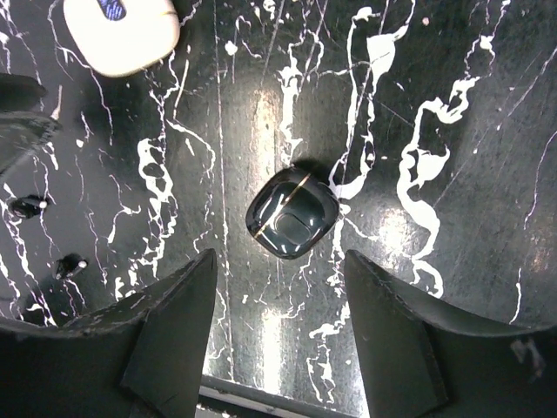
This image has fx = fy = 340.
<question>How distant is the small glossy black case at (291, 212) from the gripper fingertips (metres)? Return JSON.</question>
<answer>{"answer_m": 0.042}</answer>
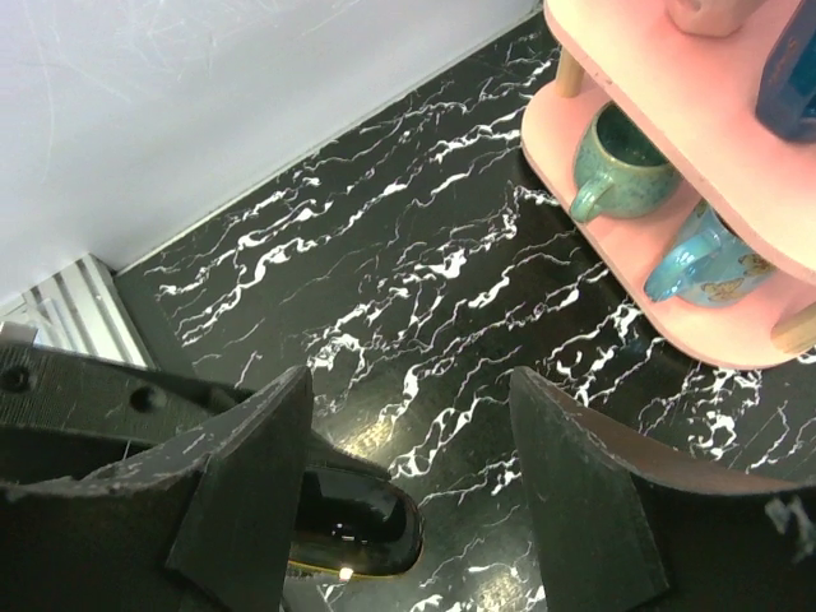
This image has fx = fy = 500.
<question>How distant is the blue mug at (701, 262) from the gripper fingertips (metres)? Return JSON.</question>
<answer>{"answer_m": 0.359}</answer>
